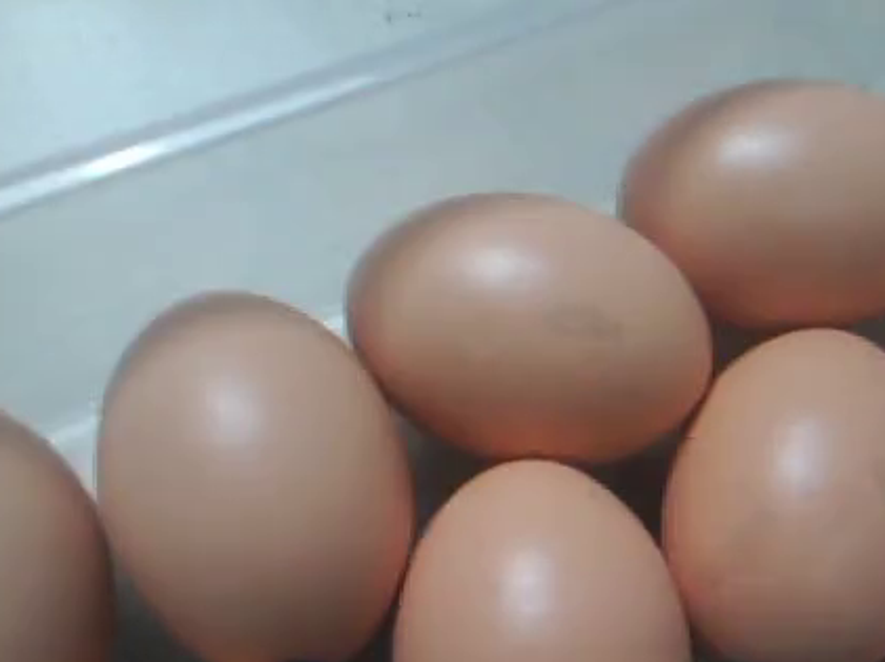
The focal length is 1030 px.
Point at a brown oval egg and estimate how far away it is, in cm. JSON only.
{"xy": [526, 326], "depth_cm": 15.1}
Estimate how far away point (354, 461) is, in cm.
14.7
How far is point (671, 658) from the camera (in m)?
0.148
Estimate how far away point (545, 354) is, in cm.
15.3
